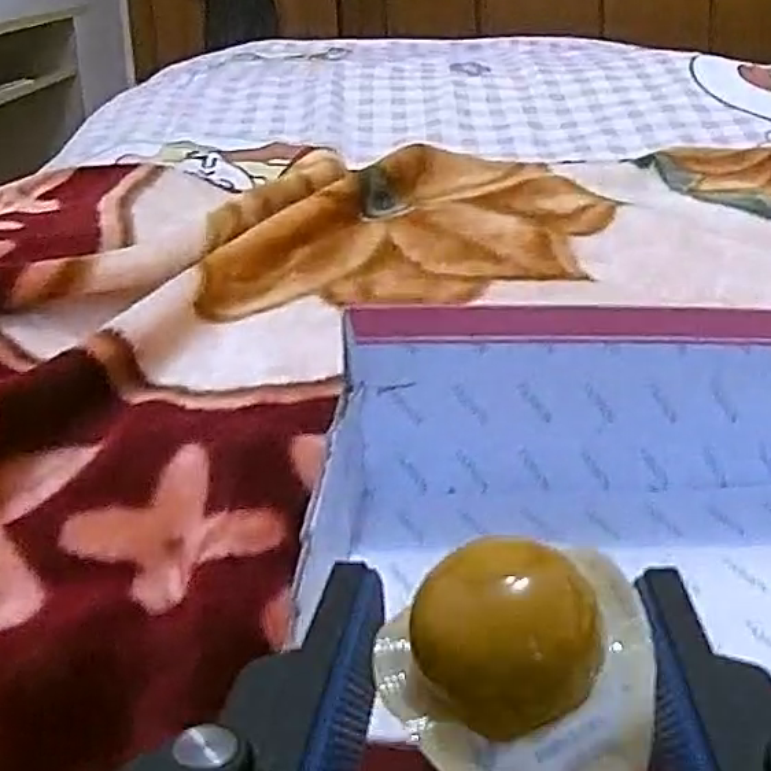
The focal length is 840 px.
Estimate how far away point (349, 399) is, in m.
0.326
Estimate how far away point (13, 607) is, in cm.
28.9
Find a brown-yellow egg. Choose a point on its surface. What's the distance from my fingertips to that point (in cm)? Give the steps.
Where the fingertips would meet: pixel (492, 590), depth ≈ 13.1 cm
Brown-yellow egg: pixel (505, 620), depth ≈ 10.0 cm
Ahead = object depth − fingertip depth = 10.0 − 13.1 = -3.1 cm
Right of the fingertips ≈ 0.2 cm
Down from the fingertips ≈ -0.4 cm
Straight-line distance = √(ahead² + right² + down²) = √((-3.1)² + 0.2² + (-0.4)²) = 3.1 cm
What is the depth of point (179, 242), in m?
0.539
